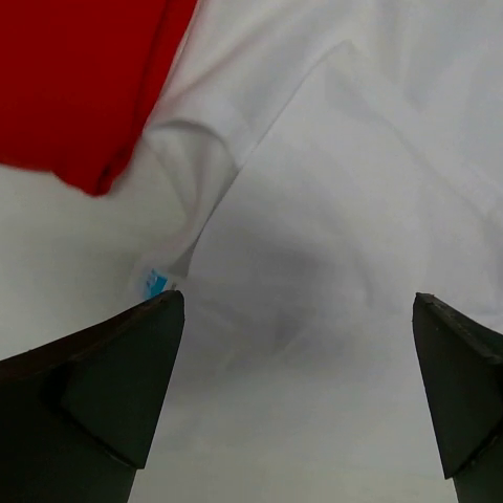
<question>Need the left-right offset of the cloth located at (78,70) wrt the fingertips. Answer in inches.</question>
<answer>Left 3.6 inches</answer>
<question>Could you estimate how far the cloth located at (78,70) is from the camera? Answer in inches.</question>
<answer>6.6 inches</answer>
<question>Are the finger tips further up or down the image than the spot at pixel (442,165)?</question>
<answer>Down</answer>
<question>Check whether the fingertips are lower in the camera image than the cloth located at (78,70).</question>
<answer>Yes</answer>
